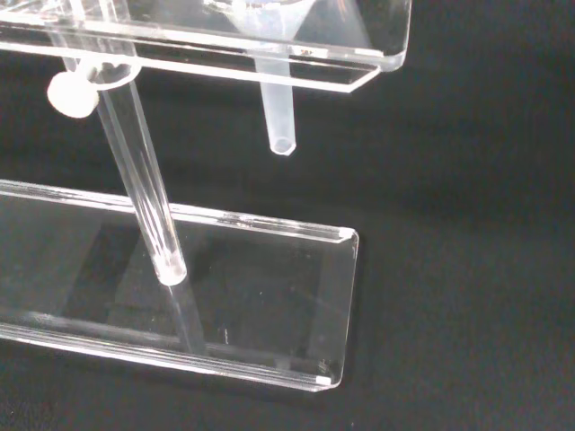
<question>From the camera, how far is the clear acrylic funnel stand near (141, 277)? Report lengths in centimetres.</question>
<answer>30.3cm</answer>
